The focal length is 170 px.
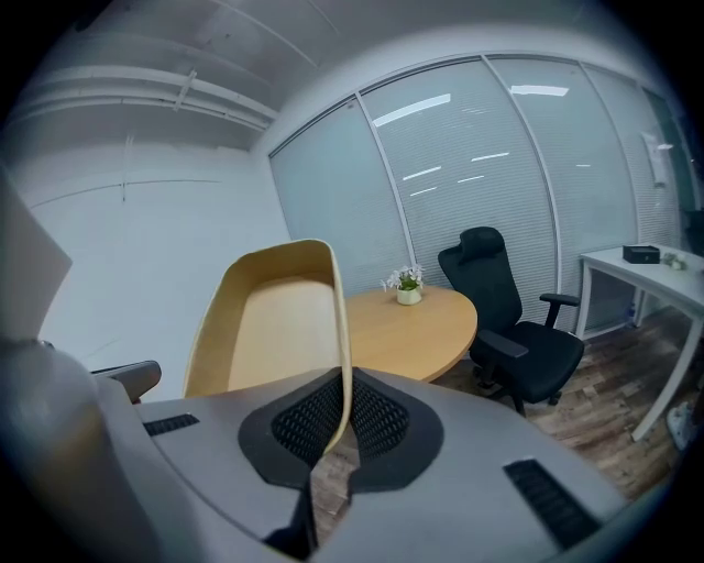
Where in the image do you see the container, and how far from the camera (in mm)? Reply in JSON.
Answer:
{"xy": [271, 320], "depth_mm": 142}

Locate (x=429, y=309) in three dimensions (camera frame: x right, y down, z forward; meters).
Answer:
(0.344, 0.113, 0.697)

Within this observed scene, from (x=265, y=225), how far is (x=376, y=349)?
5.115 feet

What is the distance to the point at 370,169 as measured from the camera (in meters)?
1.073

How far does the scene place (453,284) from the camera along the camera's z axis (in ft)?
2.665

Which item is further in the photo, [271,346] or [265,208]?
[265,208]

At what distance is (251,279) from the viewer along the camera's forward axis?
0.497ft

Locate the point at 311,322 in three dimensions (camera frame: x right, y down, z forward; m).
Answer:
(-0.035, 0.033, 0.140)

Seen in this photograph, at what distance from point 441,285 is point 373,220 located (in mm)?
692

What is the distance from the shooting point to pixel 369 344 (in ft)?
1.879

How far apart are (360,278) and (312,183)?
920mm

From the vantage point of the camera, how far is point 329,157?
45.26 inches

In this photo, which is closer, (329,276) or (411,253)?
(329,276)

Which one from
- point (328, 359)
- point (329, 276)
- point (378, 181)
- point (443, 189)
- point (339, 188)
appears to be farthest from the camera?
point (339, 188)

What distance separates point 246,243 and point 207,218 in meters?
0.396

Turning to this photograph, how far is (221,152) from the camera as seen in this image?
1.106m

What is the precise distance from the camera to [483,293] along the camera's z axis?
80.5cm

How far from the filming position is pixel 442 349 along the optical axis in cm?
42.9
